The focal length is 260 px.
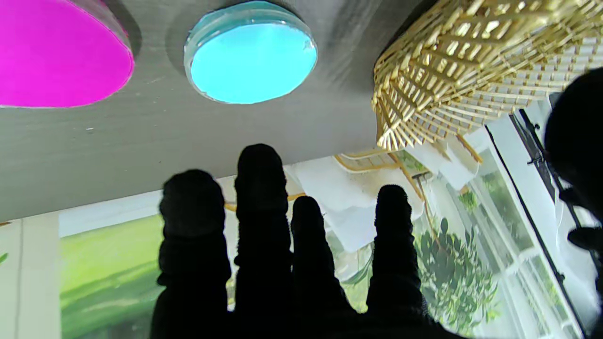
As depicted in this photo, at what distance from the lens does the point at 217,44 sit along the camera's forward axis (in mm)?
149

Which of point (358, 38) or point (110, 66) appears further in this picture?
point (358, 38)

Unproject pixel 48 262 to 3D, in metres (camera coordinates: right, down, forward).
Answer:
(-0.384, 0.141, 0.375)

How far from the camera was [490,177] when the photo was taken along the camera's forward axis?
1100 millimetres

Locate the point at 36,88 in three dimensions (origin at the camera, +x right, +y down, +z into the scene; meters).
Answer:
(-0.144, -0.042, 0.134)

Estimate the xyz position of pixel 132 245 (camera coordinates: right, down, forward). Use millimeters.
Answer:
(-284, 127, 416)

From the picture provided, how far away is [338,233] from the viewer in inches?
21.23

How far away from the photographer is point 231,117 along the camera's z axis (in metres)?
0.276

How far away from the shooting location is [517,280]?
0.948 m

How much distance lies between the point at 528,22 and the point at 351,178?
1.653ft

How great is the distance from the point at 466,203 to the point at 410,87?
0.884 meters

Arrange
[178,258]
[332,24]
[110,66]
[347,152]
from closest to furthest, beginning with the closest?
[178,258] < [110,66] < [332,24] < [347,152]

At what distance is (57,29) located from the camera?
109 mm

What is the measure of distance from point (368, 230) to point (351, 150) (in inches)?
7.52

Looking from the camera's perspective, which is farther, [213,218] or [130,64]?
[130,64]

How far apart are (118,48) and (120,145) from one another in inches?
6.39

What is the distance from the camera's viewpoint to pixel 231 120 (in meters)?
0.281

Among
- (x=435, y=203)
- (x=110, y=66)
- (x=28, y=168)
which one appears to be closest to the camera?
(x=110, y=66)

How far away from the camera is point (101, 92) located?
15.3 centimetres

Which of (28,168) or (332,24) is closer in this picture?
(332,24)

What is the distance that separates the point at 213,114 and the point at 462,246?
858 millimetres

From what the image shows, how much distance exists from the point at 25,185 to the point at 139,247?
0.183 m

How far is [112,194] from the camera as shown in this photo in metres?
0.395
